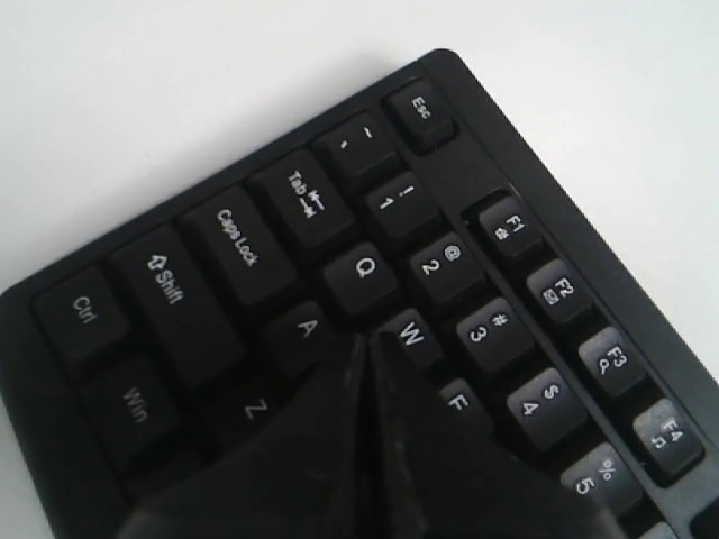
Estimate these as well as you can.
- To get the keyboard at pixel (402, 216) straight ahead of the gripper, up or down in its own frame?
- Up.
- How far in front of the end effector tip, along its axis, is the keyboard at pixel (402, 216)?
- 2.9 cm.
